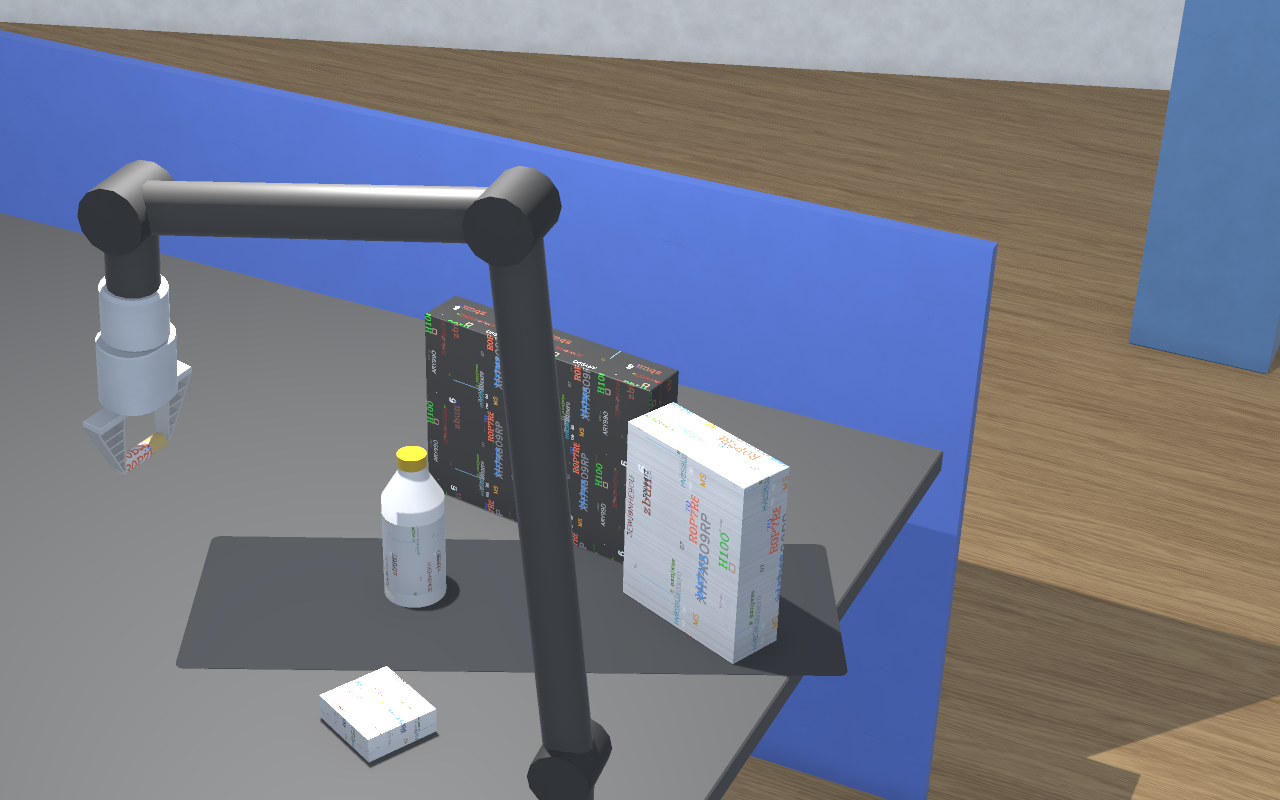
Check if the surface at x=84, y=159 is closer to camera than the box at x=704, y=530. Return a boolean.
false
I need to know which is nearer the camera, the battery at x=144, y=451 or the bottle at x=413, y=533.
the battery
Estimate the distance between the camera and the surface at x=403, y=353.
about 2.59m
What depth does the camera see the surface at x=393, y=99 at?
about 4.97m
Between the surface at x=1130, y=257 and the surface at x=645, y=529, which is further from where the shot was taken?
the surface at x=1130, y=257
